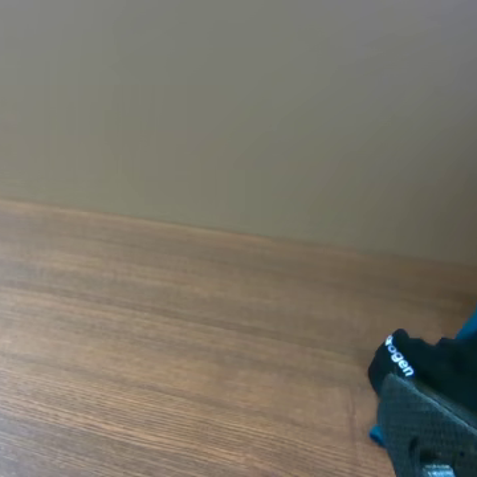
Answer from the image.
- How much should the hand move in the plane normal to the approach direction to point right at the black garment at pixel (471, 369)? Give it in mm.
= 242 to the right; 180 down
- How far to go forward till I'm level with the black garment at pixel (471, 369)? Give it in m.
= 0.211
